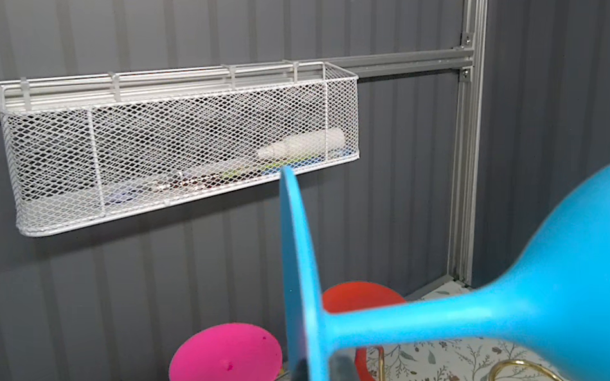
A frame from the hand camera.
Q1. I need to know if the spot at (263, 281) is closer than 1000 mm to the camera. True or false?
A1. True

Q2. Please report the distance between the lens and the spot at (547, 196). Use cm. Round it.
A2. 79 cm

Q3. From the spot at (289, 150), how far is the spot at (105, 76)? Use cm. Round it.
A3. 23 cm

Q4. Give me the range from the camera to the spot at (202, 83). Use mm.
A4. 552 mm

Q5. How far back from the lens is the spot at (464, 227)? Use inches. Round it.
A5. 38 in

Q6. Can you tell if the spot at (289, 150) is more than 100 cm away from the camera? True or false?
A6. False

